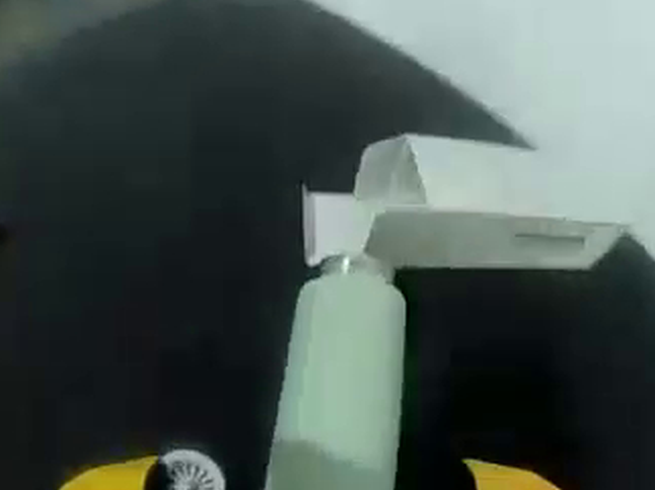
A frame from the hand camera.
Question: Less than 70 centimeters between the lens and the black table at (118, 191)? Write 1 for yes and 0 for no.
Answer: 1

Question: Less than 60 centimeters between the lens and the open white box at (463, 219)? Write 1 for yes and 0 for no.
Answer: 1

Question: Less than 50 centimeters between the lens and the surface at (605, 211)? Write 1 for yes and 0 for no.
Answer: 1

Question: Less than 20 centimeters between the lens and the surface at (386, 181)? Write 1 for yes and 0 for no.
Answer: 0

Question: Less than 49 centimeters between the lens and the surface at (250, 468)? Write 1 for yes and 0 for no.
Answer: 1

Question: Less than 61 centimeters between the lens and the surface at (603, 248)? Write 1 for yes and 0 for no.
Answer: 1

